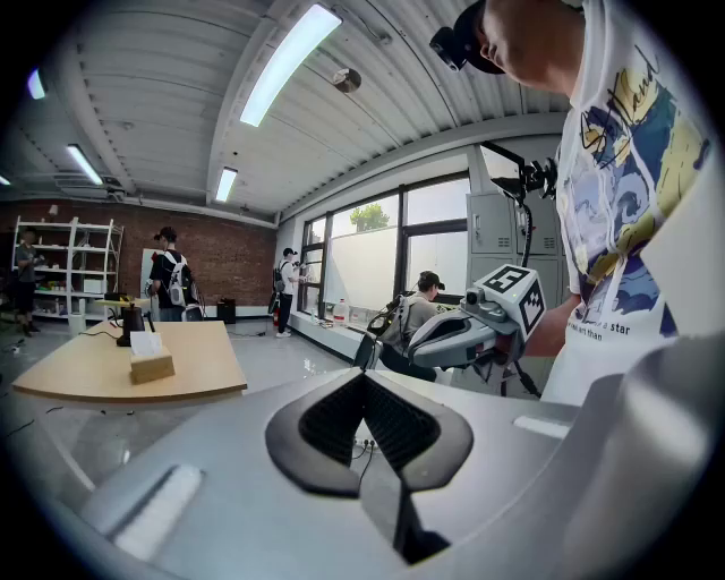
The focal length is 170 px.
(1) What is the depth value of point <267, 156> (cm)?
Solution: ~191.9 cm
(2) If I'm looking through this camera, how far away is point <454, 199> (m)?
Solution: ~1.776 m
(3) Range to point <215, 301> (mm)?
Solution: ~3325 mm
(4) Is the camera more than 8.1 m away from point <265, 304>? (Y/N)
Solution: N
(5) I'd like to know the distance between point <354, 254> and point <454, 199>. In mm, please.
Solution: ~1720 mm
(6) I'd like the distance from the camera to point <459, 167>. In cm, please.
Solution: ~161.8 cm
